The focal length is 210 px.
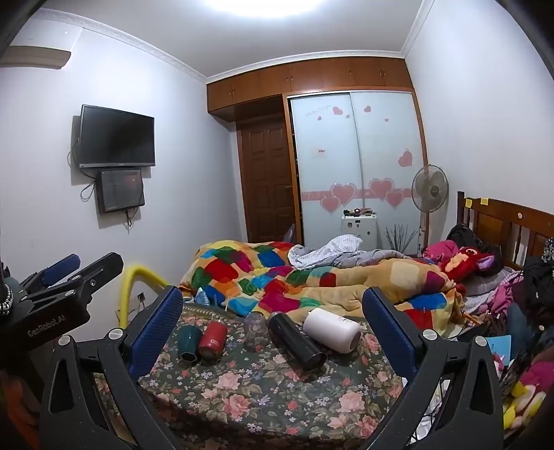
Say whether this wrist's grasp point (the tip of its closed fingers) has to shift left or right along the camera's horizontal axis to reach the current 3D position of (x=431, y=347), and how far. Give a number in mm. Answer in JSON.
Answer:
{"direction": "right", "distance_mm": 64}

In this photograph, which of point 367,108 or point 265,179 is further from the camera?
point 265,179

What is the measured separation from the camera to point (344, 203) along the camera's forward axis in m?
2.23

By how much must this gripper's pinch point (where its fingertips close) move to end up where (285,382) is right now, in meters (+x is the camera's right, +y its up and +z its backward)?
(0.032, -0.300, -0.251)

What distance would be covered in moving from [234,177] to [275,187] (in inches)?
25.57

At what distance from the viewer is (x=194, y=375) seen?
0.41 m

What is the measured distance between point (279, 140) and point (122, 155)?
2183 millimetres

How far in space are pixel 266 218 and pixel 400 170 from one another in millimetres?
1988

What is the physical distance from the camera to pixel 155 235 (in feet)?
5.42

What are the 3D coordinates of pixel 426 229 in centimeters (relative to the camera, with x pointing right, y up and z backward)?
(166.9, -0.4, -185.2)

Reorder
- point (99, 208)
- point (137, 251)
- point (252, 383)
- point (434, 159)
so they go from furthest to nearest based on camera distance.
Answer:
1. point (434, 159)
2. point (137, 251)
3. point (99, 208)
4. point (252, 383)

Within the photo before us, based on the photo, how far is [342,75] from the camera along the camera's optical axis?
1854 mm

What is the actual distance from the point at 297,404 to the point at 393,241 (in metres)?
2.20

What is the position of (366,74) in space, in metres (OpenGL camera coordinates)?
(1.091, 1.743, -1.765)

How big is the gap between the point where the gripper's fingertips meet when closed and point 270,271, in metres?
1.06

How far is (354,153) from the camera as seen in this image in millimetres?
2080

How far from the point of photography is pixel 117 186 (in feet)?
3.89

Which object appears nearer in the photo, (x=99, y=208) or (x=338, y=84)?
(x=99, y=208)

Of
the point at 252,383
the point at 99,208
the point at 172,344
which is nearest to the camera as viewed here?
the point at 252,383

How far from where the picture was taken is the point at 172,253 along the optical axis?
1854mm

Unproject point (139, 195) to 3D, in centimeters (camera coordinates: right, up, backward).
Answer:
(-98.7, 25.4, -139.2)

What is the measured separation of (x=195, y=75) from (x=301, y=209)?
6.991 ft

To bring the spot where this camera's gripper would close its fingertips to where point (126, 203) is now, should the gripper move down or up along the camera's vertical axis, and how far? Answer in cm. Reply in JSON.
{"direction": "up", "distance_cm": 22.1}

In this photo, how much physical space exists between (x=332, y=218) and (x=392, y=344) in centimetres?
232.0

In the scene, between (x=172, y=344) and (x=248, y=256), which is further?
(x=248, y=256)

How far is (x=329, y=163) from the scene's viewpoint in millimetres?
2198

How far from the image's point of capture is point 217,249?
124.5cm
